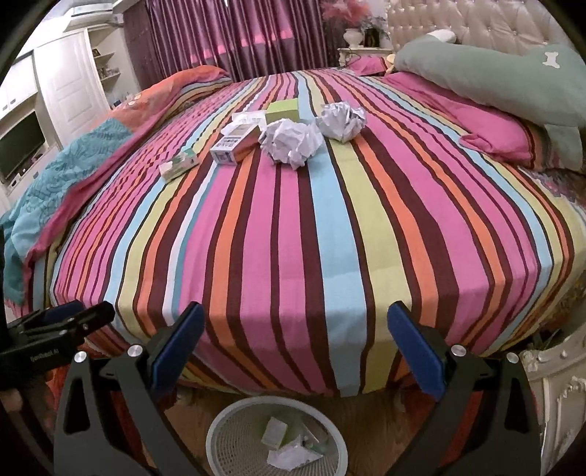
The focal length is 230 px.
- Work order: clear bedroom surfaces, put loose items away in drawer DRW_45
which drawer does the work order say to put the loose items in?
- DRW_45
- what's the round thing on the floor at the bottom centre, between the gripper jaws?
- It's a white waste bin with some rubbish in it.
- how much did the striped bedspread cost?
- The photo doesn't show a price, so I can't tell what the bedspread cost.
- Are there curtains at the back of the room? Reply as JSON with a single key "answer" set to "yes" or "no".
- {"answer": "yes"}
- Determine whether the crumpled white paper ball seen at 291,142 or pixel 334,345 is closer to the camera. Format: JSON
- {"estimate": "pixel 334,345"}
